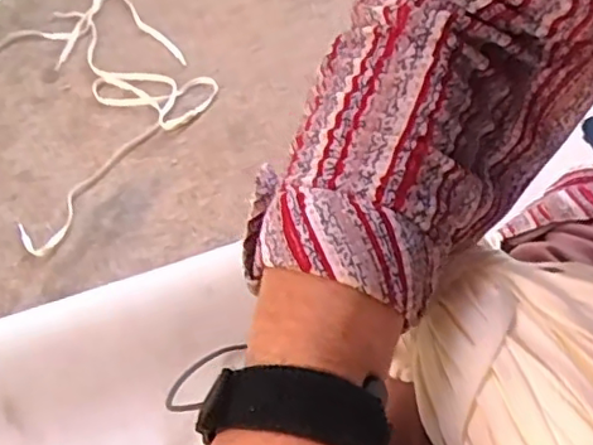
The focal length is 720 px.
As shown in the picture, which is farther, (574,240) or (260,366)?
(574,240)

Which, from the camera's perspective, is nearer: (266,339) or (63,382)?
(266,339)

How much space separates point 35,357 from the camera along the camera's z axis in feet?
2.276

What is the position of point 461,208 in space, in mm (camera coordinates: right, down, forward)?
(59, -5, 265)

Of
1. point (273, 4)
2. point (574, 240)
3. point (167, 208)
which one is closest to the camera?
point (574, 240)

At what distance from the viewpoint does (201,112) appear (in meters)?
0.985

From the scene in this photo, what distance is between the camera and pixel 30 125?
1.013 m

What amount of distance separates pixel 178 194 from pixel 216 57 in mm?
287

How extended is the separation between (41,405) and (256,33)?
66.8 cm

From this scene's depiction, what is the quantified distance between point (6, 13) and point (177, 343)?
78.6cm

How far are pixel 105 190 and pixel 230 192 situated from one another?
16.1cm

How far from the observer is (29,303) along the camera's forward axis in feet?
2.621

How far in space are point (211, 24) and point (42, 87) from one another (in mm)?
278

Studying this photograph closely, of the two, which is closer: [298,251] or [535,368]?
[298,251]

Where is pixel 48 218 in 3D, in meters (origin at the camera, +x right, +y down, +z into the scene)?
(-0.308, -0.005, 0.880)

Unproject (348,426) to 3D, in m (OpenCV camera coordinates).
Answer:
(0.016, 0.061, 0.216)

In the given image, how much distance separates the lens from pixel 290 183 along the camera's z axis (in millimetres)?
256

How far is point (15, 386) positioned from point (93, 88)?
50.6 centimetres

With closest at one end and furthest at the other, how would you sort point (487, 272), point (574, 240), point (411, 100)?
point (411, 100) → point (487, 272) → point (574, 240)

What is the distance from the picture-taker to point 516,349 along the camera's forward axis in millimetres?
266

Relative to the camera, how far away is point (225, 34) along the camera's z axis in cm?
112.3

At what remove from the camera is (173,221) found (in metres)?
0.865

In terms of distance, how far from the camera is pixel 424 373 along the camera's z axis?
28.9cm
